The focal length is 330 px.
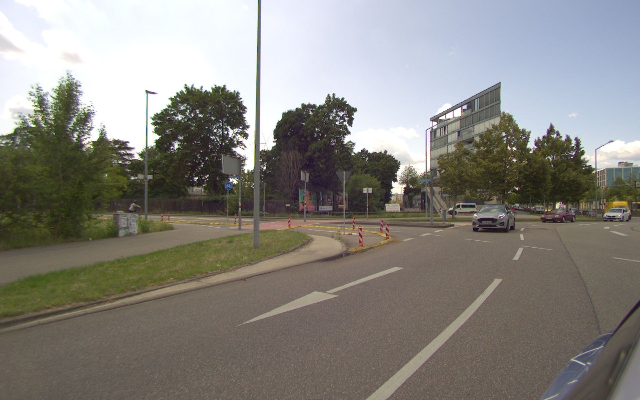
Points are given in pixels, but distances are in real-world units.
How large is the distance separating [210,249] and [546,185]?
42.3 m

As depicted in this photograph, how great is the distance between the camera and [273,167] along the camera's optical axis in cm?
4429

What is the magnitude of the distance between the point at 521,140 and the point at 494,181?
5971 mm

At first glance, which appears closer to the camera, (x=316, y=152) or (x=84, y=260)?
(x=84, y=260)

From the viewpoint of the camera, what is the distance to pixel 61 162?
13579 millimetres

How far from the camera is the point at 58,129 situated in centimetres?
1248

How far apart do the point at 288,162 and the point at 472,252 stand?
3278cm

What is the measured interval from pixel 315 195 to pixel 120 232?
30.2 meters

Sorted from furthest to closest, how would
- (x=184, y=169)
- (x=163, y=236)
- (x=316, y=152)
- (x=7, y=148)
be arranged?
(x=184, y=169), (x=316, y=152), (x=163, y=236), (x=7, y=148)

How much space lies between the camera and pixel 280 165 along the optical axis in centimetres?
4150

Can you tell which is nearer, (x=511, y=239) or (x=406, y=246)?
(x=406, y=246)

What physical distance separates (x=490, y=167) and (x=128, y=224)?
39.5 metres

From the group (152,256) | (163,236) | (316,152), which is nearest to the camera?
(152,256)

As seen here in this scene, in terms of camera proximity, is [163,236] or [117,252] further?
[163,236]

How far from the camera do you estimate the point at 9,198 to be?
10.5 metres

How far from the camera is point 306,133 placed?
43.6m

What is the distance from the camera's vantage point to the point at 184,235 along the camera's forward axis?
1612 centimetres

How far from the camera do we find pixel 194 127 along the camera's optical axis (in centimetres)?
5664

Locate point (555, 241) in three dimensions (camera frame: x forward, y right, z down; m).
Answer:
(12.96, 9.39, 1.71)

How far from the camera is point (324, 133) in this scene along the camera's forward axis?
4301 cm

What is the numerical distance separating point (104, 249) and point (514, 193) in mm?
45124

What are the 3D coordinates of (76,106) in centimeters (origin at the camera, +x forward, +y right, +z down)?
(1327, -958, -348)

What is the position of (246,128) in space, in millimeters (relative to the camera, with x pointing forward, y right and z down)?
(59607, -12387, -11694)
